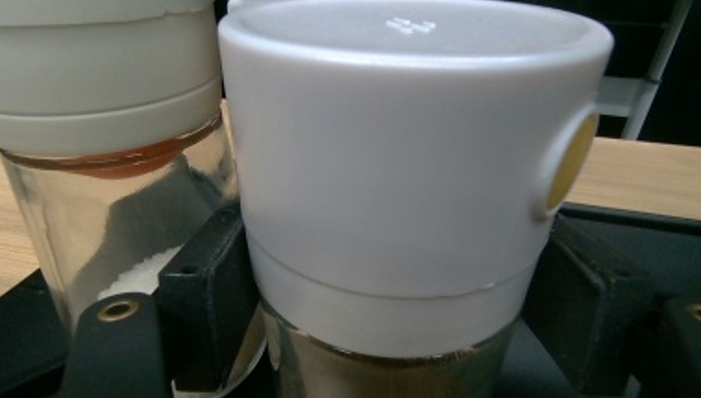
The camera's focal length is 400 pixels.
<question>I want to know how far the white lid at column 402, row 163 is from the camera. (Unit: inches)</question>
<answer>The white lid at column 402, row 163 has a depth from the camera of 1.6 in.</answer>
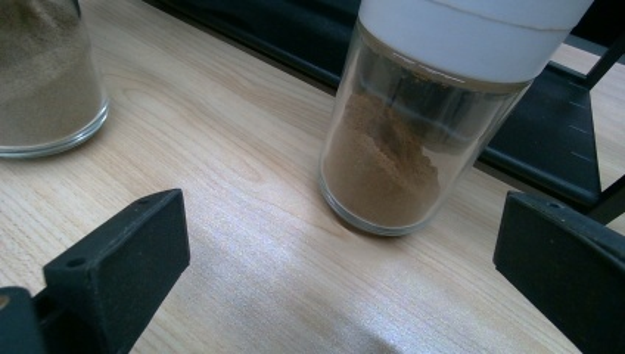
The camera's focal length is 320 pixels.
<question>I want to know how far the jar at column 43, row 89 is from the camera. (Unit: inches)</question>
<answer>The jar at column 43, row 89 has a depth from the camera of 4.8 in.</answer>
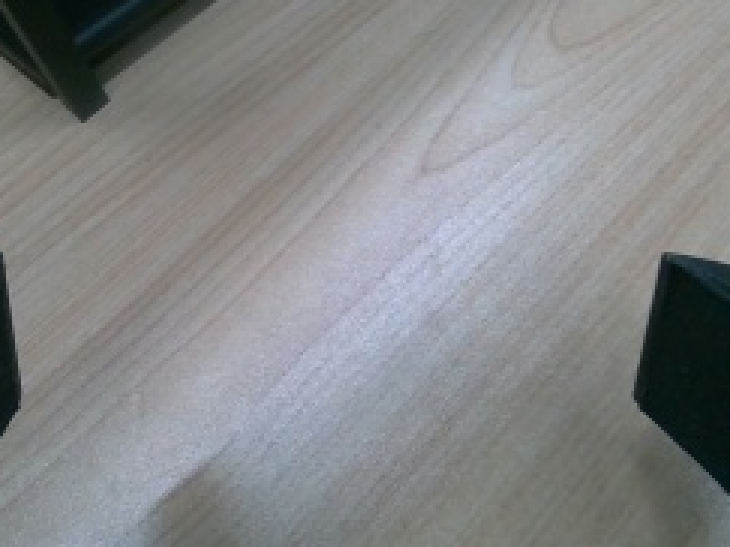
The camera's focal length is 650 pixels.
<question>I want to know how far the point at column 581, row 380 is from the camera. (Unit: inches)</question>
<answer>The point at column 581, row 380 has a depth from the camera of 4.5 in.</answer>
